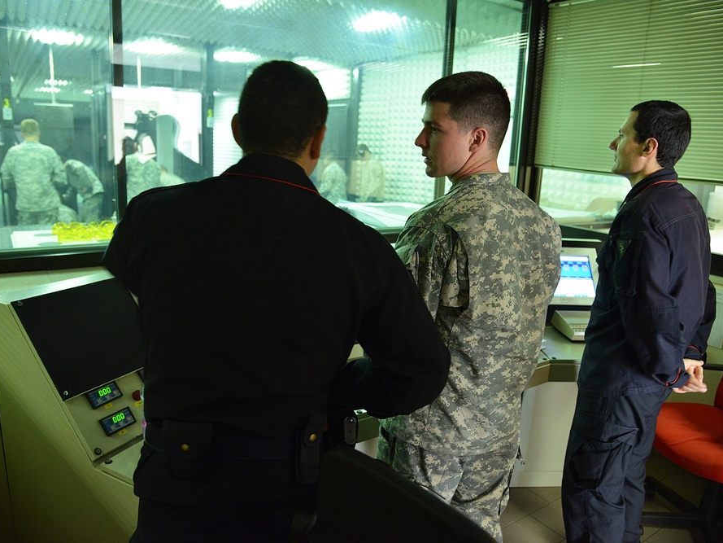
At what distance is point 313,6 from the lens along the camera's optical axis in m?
3.06

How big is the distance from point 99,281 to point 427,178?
250 centimetres

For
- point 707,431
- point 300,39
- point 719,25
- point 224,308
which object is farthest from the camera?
point 300,39

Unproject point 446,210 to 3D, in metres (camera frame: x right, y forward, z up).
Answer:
(0.19, 1.31, 0.14)

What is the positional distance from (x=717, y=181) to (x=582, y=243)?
679 mm

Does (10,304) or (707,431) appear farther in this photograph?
(707,431)

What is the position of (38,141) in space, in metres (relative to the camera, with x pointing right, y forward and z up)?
(-1.44, 2.52, 0.58)

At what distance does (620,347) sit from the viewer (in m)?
1.83

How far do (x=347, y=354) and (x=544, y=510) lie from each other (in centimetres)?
195

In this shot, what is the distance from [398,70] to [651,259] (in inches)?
86.0

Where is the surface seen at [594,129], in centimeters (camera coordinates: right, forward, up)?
(131, 323, 80)

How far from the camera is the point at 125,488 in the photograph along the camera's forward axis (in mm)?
1299

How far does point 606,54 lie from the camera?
3.15 metres

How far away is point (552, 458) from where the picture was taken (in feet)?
8.84

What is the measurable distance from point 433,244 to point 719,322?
2051 mm

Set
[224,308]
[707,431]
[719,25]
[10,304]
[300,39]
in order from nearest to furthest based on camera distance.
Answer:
[224,308] → [10,304] → [707,431] → [719,25] → [300,39]

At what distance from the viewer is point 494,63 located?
3539mm

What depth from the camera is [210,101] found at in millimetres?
3040

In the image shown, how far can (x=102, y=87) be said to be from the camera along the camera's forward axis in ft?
8.65

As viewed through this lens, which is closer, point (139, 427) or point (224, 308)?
point (224, 308)

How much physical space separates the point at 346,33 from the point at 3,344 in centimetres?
253

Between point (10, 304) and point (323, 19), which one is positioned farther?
point (323, 19)

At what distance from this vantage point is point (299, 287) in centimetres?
88
